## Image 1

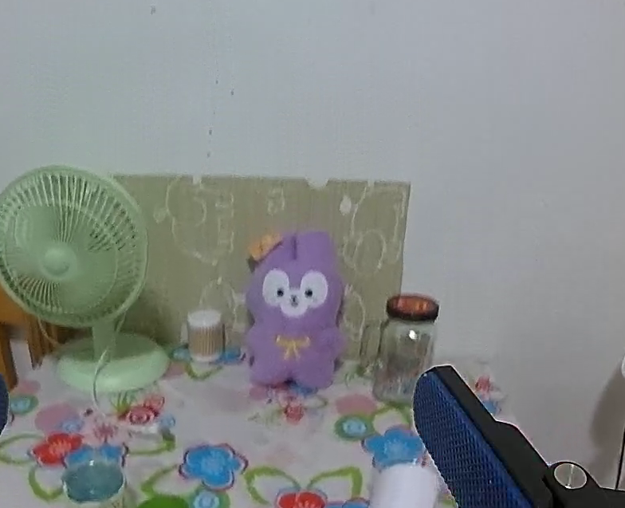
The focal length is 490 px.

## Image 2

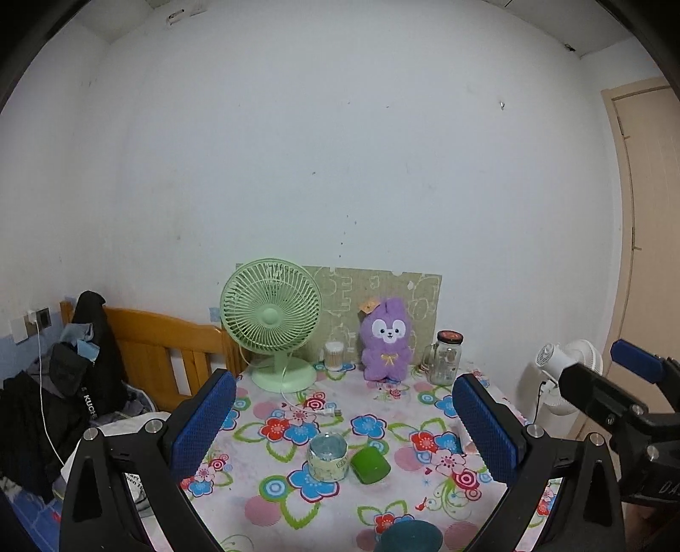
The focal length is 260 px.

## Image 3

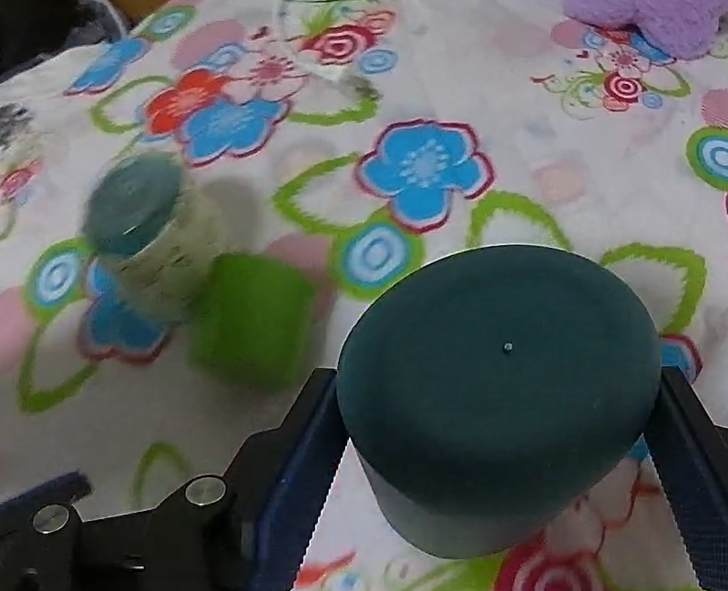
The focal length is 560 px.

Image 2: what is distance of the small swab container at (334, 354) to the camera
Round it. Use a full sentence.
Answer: From the lens, the small swab container at (334, 354) is about 0.73 meters away.
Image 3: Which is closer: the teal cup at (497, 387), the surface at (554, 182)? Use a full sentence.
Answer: In the comparison between the teal cup at (497, 387) and the surface at (554, 182), the closer to the camera is the teal cup at (497, 387).
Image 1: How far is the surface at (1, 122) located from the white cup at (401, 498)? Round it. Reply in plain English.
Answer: Straight-line distance, the surface at (1, 122) to the white cup at (401, 498): 0.82 meters.
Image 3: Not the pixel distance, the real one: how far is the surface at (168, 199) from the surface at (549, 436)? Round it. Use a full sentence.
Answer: The real-world distance between the surface at (168, 199) and the surface at (549, 436) is approximately 0.21 meters.
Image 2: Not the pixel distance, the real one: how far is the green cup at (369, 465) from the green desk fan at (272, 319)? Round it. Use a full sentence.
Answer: Between the green cup at (369, 465) and the green desk fan at (272, 319), the distance is 0.33 meters.
